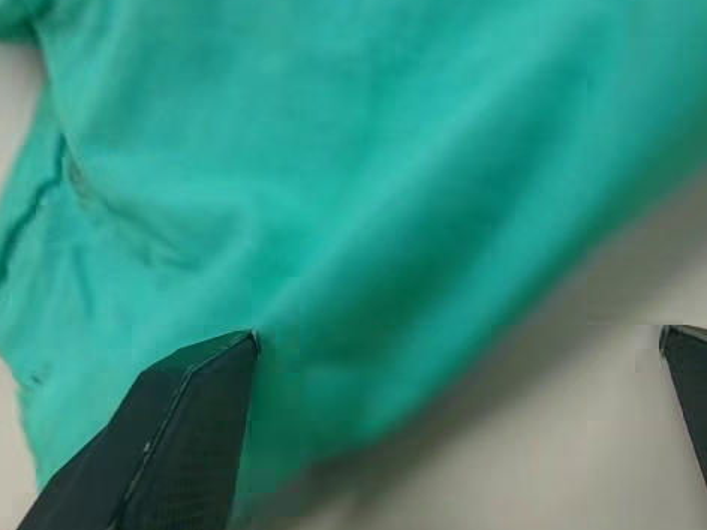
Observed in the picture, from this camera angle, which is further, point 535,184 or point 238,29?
point 238,29

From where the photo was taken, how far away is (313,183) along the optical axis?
0.117 metres

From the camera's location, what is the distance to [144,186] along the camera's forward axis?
0.451 feet

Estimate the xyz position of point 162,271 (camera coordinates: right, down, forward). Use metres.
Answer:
(-0.042, 0.002, 0.134)

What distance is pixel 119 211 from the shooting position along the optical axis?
143 mm

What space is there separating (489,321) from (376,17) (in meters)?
0.063

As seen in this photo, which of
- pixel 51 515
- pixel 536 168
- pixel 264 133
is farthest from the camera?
pixel 264 133

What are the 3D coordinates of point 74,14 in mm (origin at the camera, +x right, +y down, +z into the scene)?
(-73, -65, 163)

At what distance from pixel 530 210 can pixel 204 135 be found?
80 millimetres

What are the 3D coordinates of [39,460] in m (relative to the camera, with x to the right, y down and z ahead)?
(-0.077, 0.048, 0.148)

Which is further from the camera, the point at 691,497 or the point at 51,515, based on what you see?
the point at 691,497

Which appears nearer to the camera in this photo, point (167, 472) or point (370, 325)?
point (167, 472)

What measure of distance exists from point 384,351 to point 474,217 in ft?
0.084

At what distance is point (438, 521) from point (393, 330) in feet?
0.139

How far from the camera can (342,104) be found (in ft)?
0.383

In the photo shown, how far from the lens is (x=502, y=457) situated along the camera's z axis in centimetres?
10.5

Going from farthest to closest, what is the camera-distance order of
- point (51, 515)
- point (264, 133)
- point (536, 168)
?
point (264, 133) → point (536, 168) → point (51, 515)

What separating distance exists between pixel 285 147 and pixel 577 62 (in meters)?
0.062

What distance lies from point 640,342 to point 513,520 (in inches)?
1.51

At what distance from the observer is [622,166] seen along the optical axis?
78mm

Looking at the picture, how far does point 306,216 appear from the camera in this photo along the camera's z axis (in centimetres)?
11.4

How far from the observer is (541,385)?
0.104 m

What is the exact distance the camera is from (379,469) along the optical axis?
11.9 centimetres
